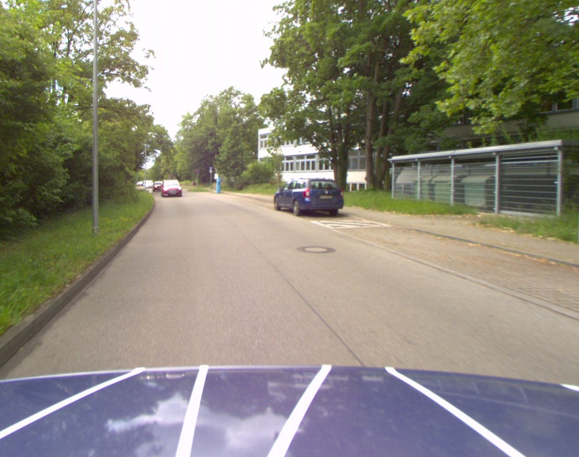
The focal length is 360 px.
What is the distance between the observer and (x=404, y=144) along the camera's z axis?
85.0ft

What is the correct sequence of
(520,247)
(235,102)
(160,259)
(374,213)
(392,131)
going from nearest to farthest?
(160,259), (520,247), (374,213), (392,131), (235,102)

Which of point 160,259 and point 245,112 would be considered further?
point 245,112

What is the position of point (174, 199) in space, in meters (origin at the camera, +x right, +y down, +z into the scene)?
(-9.68, -2.34, 29.00)

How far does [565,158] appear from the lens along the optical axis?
14.2 m

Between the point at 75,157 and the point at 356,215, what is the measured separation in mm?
11462

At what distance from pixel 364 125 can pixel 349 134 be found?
392 centimetres

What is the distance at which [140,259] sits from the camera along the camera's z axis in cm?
735

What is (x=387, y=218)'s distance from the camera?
50.0 ft

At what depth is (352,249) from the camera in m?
9.24

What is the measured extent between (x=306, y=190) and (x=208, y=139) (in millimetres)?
57889

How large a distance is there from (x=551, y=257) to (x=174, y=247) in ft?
25.1

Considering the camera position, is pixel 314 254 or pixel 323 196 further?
pixel 323 196

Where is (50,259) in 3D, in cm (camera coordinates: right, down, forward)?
(-411, 59, 561)

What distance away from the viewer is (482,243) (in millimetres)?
9990

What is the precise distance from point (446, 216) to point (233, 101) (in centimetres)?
6130

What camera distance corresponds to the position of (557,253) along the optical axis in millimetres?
8858

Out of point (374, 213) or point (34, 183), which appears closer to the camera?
point (34, 183)

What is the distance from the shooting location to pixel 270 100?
87.1 ft

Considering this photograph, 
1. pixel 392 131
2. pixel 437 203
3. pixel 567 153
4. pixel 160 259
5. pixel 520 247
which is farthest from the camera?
pixel 392 131

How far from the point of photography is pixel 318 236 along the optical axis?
11058 millimetres

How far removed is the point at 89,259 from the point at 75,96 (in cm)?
345

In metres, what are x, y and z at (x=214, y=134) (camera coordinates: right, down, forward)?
(-15.41, -18.94, 70.83)
